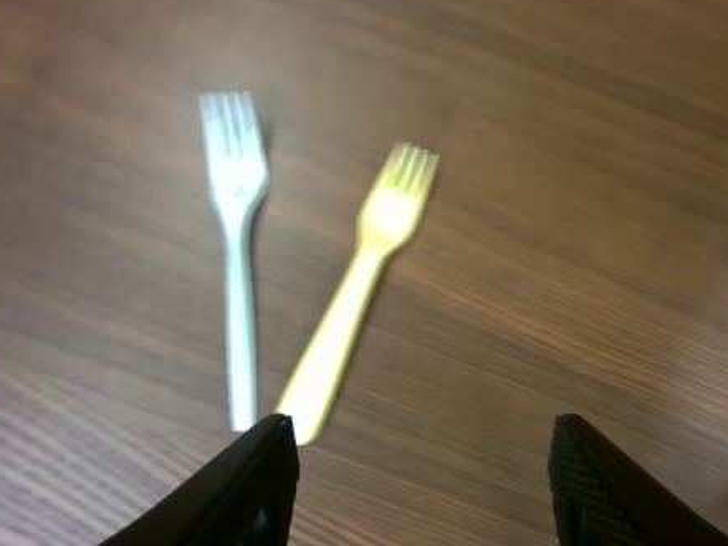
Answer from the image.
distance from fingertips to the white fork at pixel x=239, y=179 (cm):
21.5
